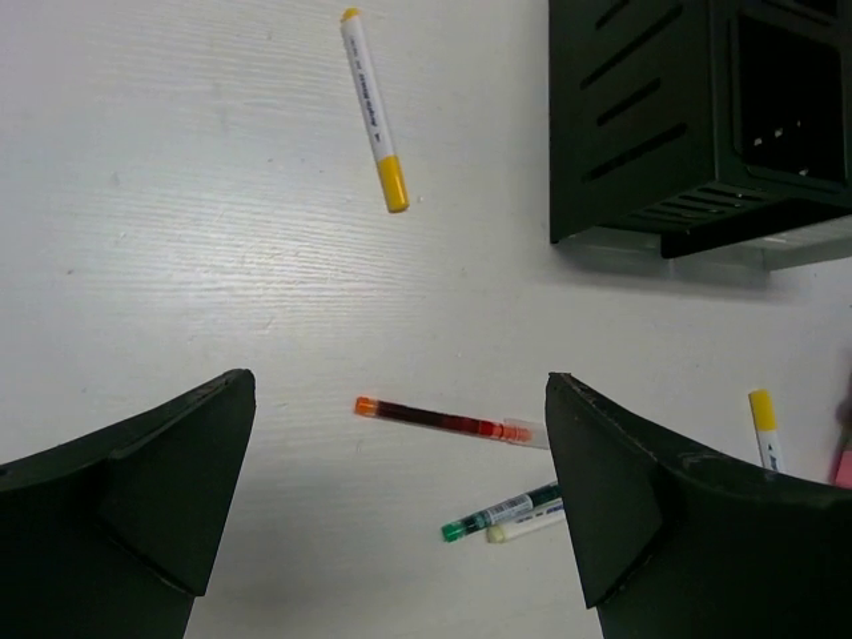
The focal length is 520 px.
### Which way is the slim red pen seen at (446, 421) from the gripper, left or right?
right

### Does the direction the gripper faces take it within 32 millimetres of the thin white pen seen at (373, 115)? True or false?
false

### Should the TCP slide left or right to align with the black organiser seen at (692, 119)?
right

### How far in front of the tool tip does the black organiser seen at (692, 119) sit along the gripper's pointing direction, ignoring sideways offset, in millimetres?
153 millimetres

